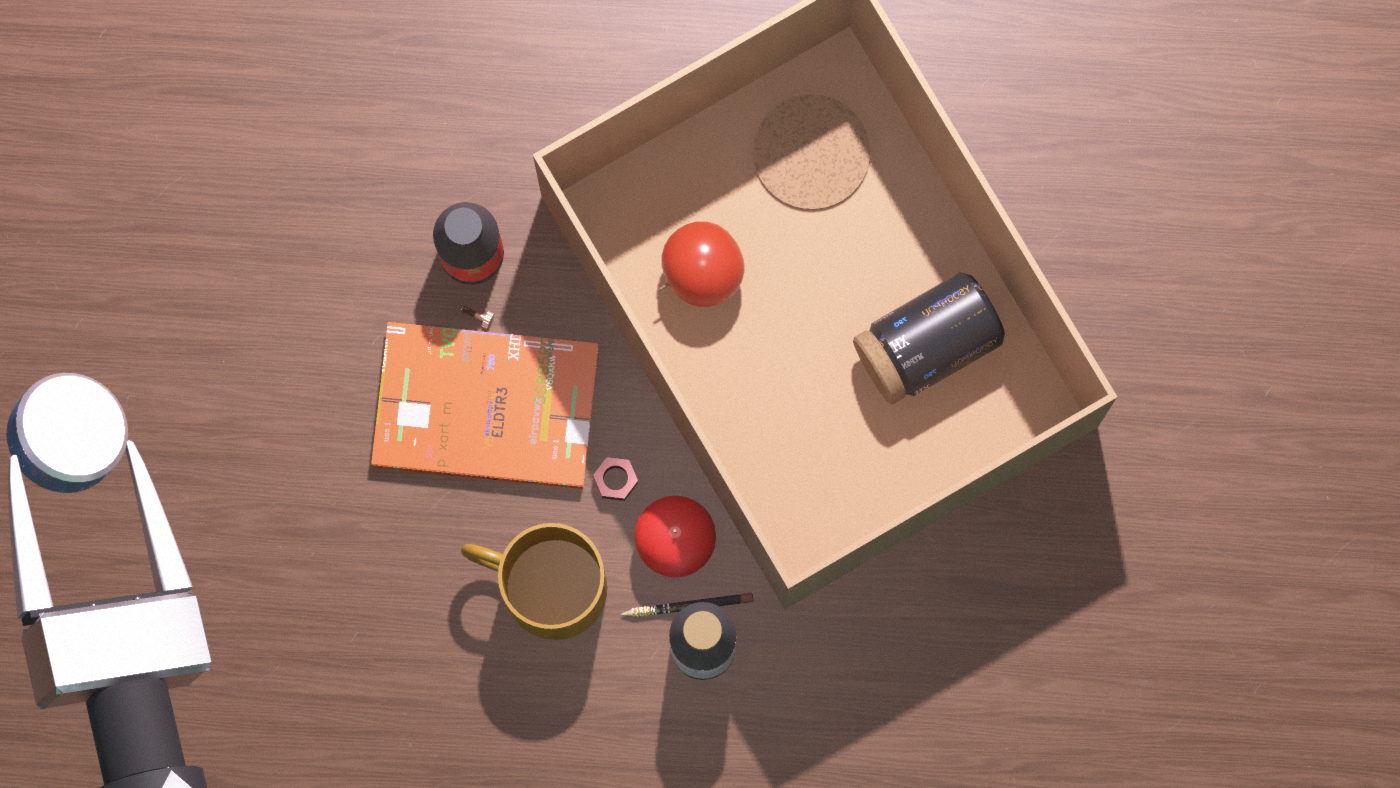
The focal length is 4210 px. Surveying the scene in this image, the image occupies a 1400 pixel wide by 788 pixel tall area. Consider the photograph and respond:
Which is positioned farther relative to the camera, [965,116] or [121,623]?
[965,116]

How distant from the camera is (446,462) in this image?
345.3 centimetres

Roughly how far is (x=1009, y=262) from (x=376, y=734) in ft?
2.11

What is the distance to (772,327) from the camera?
3.48 metres

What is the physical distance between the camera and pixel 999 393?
11.395 ft

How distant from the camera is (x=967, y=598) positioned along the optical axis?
11.323ft

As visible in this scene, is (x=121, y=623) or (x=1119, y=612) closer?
(x=121, y=623)

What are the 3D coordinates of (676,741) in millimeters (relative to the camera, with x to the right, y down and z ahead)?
(-19, 284, 3434)

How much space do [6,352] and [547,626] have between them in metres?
0.52

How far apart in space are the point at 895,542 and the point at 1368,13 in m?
0.60

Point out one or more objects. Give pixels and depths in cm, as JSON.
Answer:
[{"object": "can", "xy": [67, 432], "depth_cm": 308.9}, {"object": "pen", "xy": [682, 605], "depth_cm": 344.3}]

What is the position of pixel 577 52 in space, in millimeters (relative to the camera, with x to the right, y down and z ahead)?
(-103, -286, 3520)

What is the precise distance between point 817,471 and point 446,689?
0.35 meters

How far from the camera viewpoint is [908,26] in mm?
3522

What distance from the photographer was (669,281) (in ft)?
11.30

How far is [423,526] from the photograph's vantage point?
136.27 inches

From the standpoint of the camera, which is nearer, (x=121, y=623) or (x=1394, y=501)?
(x=121, y=623)

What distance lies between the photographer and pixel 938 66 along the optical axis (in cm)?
351.7
